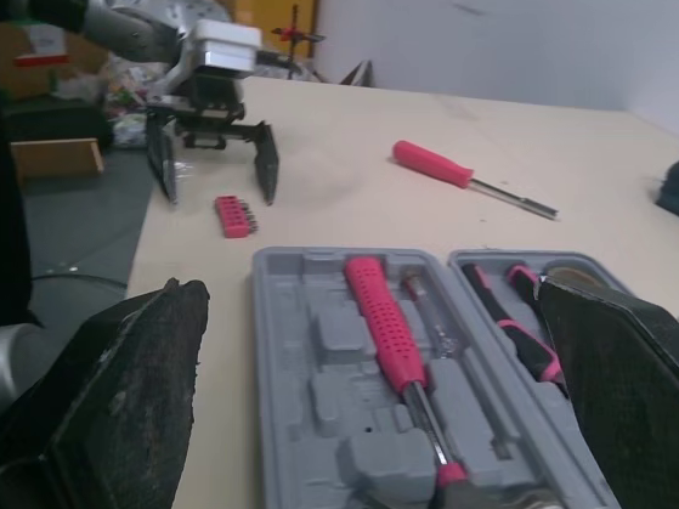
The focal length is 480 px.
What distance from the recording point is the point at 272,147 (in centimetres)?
40.6

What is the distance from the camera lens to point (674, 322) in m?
0.068

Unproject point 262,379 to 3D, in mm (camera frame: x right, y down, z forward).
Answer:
(-35, 57, 220)

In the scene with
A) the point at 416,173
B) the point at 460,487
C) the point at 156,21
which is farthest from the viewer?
the point at 416,173

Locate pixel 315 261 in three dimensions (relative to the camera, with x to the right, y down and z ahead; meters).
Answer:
(-0.015, 0.004, 0.301)

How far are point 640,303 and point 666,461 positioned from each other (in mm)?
23

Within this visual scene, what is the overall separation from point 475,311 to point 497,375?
53 millimetres

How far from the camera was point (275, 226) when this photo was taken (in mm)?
362

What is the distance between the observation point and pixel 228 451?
7.98 inches

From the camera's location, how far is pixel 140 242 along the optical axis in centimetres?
32.3

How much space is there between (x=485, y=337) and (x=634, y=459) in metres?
0.192

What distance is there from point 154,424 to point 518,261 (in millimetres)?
302

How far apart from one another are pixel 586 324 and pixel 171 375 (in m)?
0.070

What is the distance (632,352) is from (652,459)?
14 millimetres

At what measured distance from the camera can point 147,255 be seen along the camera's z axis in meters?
0.313

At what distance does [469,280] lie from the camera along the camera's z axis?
31.1 centimetres

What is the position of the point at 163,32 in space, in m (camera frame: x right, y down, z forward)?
(-0.135, -0.170, 0.359)

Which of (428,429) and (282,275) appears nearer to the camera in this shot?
(428,429)

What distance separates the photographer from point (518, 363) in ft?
0.806

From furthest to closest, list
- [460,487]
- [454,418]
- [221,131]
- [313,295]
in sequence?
[221,131], [313,295], [454,418], [460,487]

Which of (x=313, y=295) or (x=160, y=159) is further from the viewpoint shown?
(x=160, y=159)

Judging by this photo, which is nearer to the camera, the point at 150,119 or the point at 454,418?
the point at 454,418

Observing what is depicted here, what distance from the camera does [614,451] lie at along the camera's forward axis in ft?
0.243
